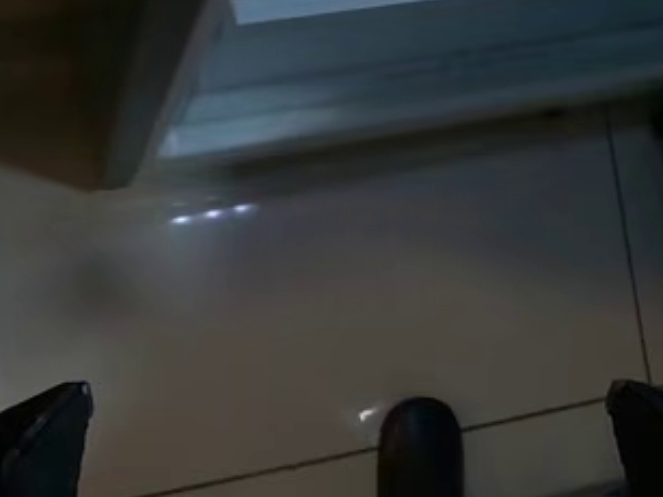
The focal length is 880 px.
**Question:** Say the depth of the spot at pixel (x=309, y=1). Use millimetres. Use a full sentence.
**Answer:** Seen from the camera, the spot at pixel (x=309, y=1) lies at a depth of 385 millimetres.

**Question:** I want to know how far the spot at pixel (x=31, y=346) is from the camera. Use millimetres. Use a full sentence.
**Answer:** The spot at pixel (x=31, y=346) sits 617 millimetres from the camera.

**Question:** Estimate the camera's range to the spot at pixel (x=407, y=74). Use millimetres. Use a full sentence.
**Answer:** Along the camera's viewing axis, the spot at pixel (x=407, y=74) is 606 millimetres out.

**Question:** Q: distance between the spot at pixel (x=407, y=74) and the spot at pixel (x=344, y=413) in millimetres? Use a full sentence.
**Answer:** The straight-line distance between the spot at pixel (x=407, y=74) and the spot at pixel (x=344, y=413) is 256 millimetres.

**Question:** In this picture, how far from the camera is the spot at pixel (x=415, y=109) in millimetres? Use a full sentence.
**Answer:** The spot at pixel (x=415, y=109) lies at roughly 635 millimetres from the camera.

